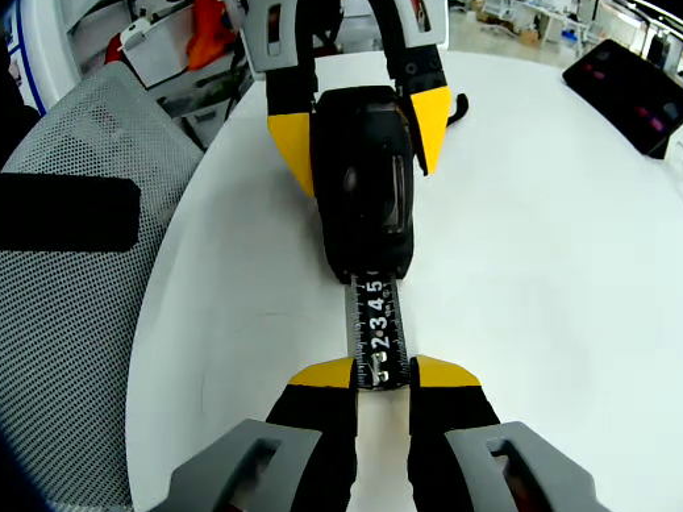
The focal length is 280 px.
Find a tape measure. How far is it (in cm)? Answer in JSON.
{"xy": [379, 352], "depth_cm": 11.5}
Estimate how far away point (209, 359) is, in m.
0.123
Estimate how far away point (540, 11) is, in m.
2.491
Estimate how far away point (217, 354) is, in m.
0.125
